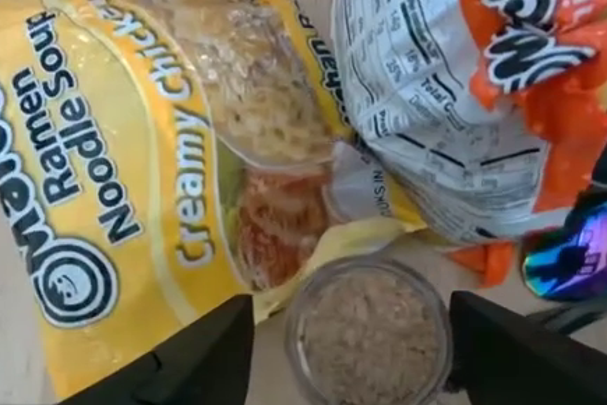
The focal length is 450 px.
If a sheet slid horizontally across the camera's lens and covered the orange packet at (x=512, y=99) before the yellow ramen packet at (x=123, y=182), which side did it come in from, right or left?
right
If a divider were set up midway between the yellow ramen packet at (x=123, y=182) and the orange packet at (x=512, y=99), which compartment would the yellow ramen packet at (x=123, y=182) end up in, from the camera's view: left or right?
left
